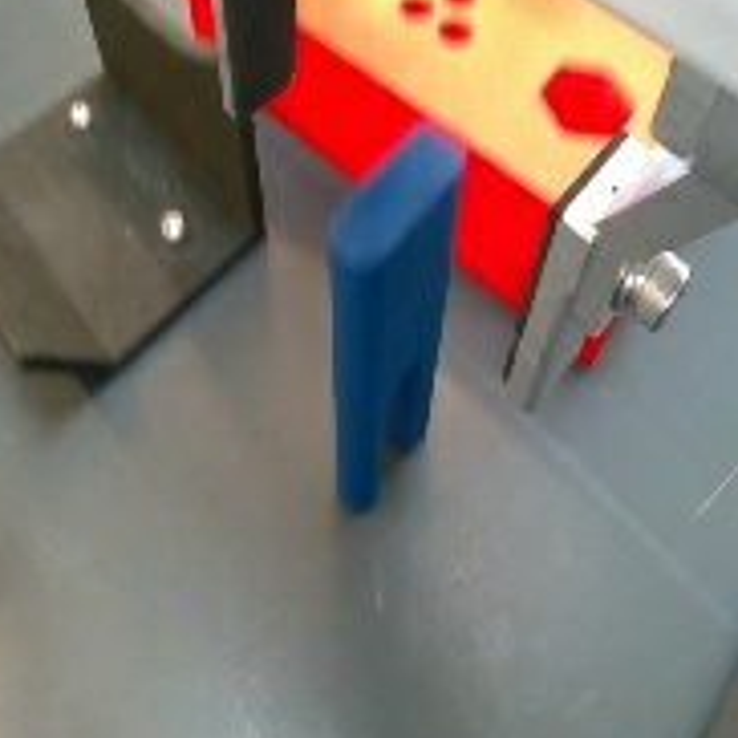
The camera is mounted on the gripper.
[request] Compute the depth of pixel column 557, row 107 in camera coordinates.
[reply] Around 25.7 cm.
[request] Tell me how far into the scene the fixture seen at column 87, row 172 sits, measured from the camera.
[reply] Around 28.1 cm.
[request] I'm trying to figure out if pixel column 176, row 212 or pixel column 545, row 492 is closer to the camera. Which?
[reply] Pixel column 545, row 492.
